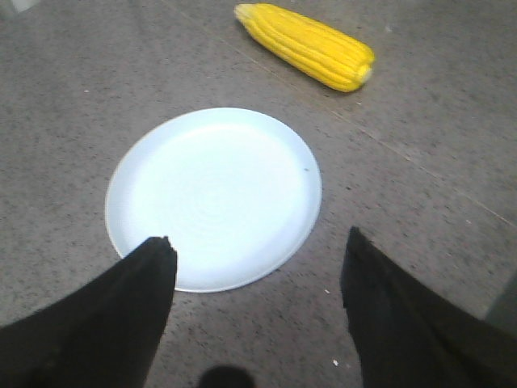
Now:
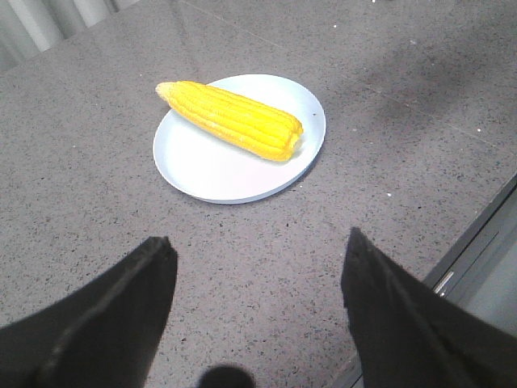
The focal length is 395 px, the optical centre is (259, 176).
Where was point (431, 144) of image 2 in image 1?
[438, 216]
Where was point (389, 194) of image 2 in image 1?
hidden
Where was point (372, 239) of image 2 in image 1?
hidden
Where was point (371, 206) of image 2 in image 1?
hidden
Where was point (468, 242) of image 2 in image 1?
hidden
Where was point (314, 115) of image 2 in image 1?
[305, 170]
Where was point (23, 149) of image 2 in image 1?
out of view
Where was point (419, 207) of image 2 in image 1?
hidden
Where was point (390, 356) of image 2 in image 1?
on the gripper
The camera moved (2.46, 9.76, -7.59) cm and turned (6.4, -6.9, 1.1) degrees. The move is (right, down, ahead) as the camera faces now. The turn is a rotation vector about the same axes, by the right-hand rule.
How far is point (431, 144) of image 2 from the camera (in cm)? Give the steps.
Match in image 1: (438, 216)
Lens distortion: small
Corrected for the turn = (438, 216) rotated by (-6.4, 6.9, -1.1) degrees = (504, 261)
Parallax in y = 261 - 144 = 117 px
Pixels from centre = 261 - 176 = 85 px
Depth = (focal length * move down - pixels from centre * move ahead) / parallax = (395 * 9.76 - 85 * (-7.59)) / 117 = (3855.2 - (-645.15)) / 117 = 4500.35 / 117 = 38.5 cm
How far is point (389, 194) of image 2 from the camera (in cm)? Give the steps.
Match in image 1: hidden, so can't triangulate
Depth: about 35.7 cm
